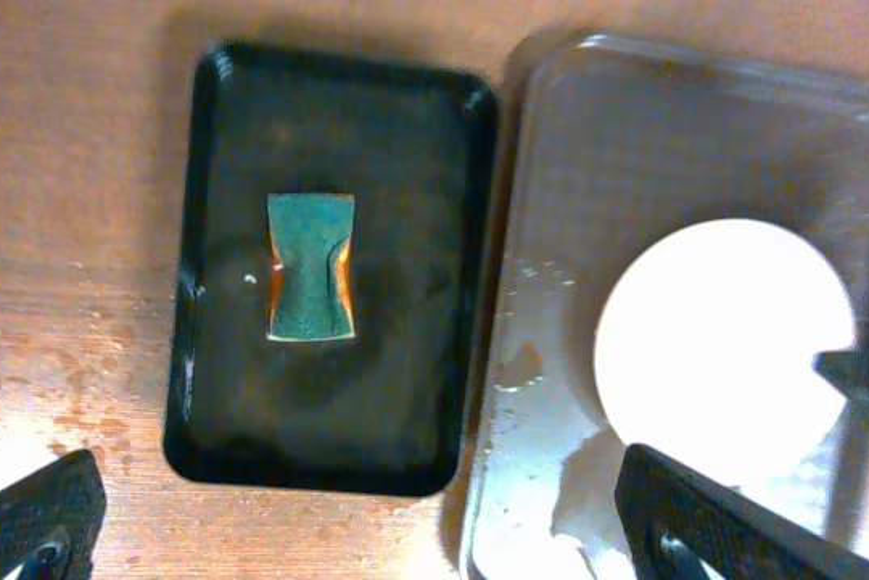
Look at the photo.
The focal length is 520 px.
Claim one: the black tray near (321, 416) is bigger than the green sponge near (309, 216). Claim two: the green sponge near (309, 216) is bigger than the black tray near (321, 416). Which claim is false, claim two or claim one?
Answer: Claim two
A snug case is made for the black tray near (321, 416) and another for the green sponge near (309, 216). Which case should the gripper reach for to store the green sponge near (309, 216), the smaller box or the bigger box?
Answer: The smaller box
